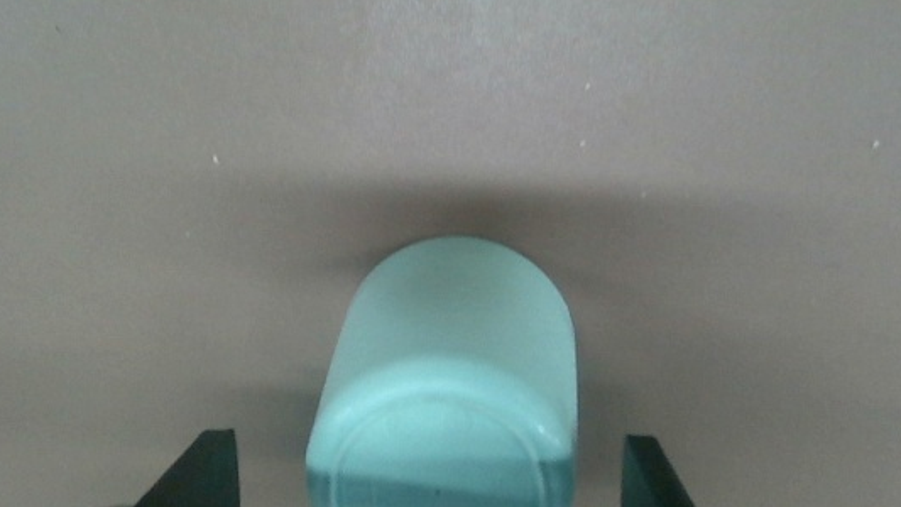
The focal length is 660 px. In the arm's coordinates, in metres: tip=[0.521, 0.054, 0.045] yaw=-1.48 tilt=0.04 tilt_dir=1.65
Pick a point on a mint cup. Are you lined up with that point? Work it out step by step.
Mint cup: at (445, 431)
Going straight down, the gripper lands at: (436, 451)
Error right in the image ≈ 0.006 m
Error up in the image ≈ 0.023 m
Image right, in the arm's axes = (cos(yaw), sin(yaw)) = (cos(-1.48), sin(-1.48)) = (0.091, -0.996)
Image up, in the arm's axes = (-sin(yaw), cos(yaw)) = (0.996, 0.091)
Move = error right * image right + error up * image up = 0.006 * (0.091, -0.996) + 0.023 * (0.996, 0.091) = (0.023, -0.004) m
Target = tip + move = (0.521, 0.054) + (0.023, -0.004) = (0.544, 0.050) m
Length of the move = sqrt(0.023^2 + (-0.004)^2) = 0.023 m
Lined up (within 0.02 m)? 0.023 >= 0.02, so no
